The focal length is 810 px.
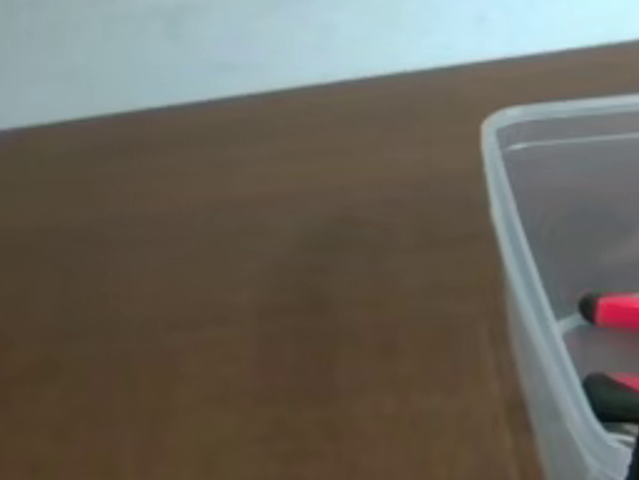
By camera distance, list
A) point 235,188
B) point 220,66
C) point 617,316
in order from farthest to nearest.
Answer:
point 220,66, point 235,188, point 617,316

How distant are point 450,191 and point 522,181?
129mm

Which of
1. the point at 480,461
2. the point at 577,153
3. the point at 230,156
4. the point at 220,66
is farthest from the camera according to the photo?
the point at 220,66

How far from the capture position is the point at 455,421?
0.336 meters

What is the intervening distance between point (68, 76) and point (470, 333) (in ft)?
1.240

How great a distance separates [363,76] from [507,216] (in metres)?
0.361

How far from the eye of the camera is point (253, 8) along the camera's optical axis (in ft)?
1.900

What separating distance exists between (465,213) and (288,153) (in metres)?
0.133

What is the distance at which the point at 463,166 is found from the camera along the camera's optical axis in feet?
1.630

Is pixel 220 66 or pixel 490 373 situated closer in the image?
pixel 490 373

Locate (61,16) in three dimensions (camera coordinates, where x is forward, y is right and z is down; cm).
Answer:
(57.0, -18.9, -16.3)

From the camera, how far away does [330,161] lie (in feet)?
1.705

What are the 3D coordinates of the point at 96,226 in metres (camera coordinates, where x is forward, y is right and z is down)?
(0.485, -0.136, -0.008)

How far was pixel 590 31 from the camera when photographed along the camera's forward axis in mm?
609

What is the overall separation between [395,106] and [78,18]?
23.9cm

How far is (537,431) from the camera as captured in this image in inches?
12.19

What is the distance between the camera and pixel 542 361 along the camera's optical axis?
0.754 ft

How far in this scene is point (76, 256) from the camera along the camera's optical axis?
0.461 m

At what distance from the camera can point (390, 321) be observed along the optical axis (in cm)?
39.0

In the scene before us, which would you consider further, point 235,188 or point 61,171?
point 61,171

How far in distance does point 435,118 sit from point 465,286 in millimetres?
177

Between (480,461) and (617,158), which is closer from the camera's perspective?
(480,461)

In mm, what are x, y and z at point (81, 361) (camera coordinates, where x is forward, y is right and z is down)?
(388, -115, 58)
